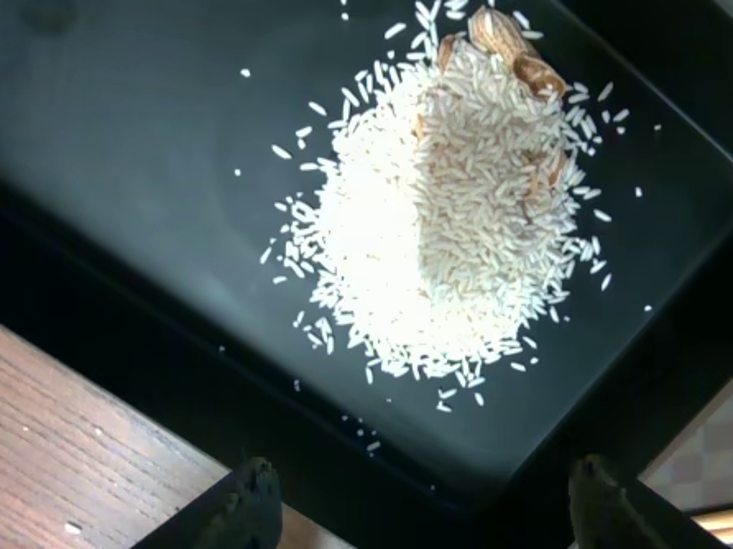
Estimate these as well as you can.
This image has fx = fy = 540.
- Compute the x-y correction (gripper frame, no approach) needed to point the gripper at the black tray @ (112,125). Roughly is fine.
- left 4 in, then up 2 in
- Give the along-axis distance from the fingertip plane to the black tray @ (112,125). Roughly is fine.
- approximately 4 in
